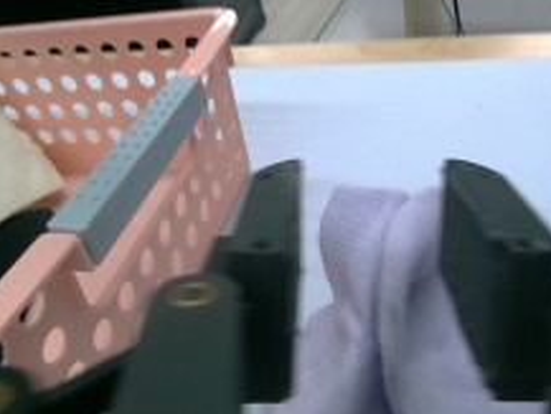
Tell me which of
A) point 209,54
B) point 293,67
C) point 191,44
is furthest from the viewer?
point 293,67

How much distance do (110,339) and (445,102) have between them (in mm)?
216

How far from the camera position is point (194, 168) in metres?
0.22

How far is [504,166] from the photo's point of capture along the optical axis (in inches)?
9.84

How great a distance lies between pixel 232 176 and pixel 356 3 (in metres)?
2.23

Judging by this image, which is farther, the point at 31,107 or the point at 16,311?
the point at 31,107

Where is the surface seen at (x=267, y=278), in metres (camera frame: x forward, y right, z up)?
(0.076, -0.001, -0.010)

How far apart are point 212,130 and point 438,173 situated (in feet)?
0.35

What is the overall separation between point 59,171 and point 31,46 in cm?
7.2

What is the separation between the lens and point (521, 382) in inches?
3.03

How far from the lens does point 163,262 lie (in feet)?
0.68

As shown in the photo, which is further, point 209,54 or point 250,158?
point 250,158

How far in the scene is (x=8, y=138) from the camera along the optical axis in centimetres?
26.9

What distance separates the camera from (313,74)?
1.182 ft

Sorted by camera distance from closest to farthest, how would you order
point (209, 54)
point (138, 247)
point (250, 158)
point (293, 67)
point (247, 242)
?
point (247, 242), point (138, 247), point (209, 54), point (250, 158), point (293, 67)

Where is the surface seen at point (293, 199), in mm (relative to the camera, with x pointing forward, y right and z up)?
(92, 3, 1)

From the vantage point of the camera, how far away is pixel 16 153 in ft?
0.88

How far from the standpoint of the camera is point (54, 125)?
0.31 metres

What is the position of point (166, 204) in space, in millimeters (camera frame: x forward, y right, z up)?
(204, -39, 1)

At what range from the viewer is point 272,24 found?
2.29m

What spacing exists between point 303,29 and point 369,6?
308 mm

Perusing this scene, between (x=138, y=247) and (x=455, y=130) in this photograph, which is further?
(x=455, y=130)
